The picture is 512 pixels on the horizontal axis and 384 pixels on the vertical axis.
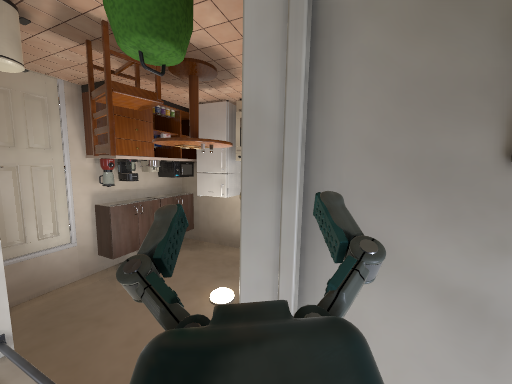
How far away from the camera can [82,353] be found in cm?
176.7

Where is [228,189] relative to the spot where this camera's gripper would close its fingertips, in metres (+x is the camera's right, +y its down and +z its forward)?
(-0.418, -0.047, 3.228)

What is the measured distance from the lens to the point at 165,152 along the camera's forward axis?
370.9cm

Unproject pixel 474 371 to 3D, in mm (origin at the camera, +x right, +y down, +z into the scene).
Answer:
(160, 132, 160)

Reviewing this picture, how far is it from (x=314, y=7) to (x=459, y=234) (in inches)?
8.17

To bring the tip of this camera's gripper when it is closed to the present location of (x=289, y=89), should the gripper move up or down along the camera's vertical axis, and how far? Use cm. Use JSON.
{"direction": "up", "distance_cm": 9.1}

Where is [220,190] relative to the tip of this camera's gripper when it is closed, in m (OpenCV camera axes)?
(-0.537, -0.031, 3.204)

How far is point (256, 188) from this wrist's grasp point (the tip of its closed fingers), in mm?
83

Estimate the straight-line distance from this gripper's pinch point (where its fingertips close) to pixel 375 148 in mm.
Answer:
118

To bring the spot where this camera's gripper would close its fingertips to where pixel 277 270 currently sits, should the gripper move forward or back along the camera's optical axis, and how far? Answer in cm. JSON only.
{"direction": "forward", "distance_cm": 8.2}

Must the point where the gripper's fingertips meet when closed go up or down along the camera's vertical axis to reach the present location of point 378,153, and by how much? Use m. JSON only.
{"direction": "up", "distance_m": 0.039}

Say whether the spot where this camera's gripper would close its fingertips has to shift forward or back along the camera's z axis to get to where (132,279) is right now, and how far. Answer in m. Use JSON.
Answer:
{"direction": "back", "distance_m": 0.039}

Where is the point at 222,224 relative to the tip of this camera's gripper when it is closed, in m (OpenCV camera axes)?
(-0.633, 0.609, 4.028)

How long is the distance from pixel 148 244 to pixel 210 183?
336.3 cm

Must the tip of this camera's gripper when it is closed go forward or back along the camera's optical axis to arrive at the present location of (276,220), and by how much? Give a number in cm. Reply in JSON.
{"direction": "forward", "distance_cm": 7.8}

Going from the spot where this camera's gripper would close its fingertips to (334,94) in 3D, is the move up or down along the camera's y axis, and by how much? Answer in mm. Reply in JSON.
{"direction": "up", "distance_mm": 89}

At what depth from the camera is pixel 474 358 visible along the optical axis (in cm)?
15.9

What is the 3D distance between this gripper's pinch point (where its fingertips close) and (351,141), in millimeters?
112

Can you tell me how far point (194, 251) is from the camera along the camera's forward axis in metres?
3.87

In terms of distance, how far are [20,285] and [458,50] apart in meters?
3.65
